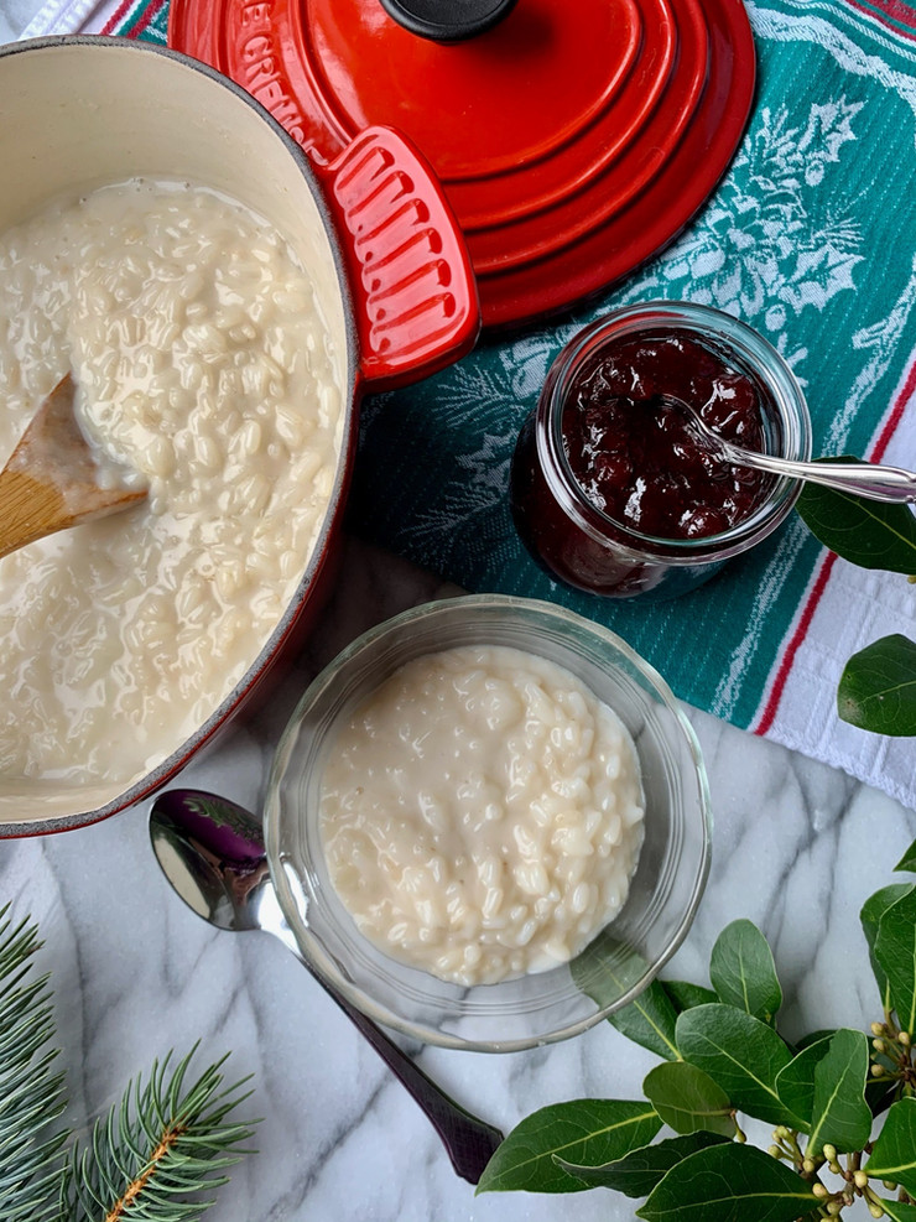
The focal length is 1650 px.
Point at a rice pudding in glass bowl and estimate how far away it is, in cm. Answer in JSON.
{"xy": [488, 825], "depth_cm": 50.3}
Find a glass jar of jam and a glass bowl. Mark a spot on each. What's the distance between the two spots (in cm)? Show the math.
Glass jar of jam: pixel (650, 455), depth ≈ 50.7 cm
Glass bowl: pixel (648, 888), depth ≈ 52.4 cm
Offset in the image plane ≈ 13.6 cm
Depth offset = 52.4 − 50.7 = 1.7 cm
Total distance = √(offset in the image plane² + depth offset²) = √(13.6² + 1.7²) = 13.7 cm
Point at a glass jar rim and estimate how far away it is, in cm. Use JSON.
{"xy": [728, 347], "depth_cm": 52.3}
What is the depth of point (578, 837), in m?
0.498
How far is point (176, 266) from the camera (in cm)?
51.7
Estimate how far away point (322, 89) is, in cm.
52.4
